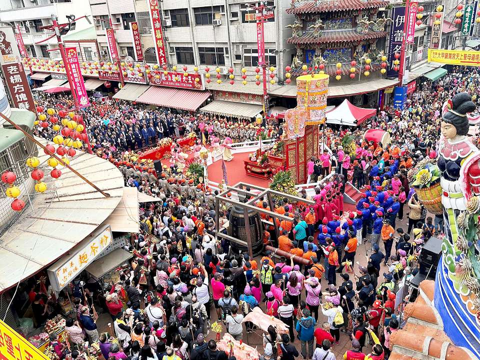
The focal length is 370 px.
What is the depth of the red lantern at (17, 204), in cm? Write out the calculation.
Edge pixels: (10, 205), (25, 205)
Real size ≈ 32.2 cm
Apparent size = 25 - 10 = 15 px
Distance from the camera = focal length × real size / apparent size = 370 × 32.2 / 15 = 794.3 cm
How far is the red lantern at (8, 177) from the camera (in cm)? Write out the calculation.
Edge pixels: (1, 177), (16, 177)
Real size ≈ 33.0 cm
Apparent size = 16 - 1 = 15 px
Distance from the camera = focal length × real size / apparent size = 370 × 33.0 / 15 = 814.0 cm
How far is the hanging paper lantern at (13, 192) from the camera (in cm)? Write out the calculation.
Edge pixels: (5, 191), (20, 191)
Real size ≈ 32.0 cm
Apparent size = 20 - 5 = 15 px
Distance from the camera = focal length × real size / apparent size = 370 × 32.0 / 15 = 789.3 cm
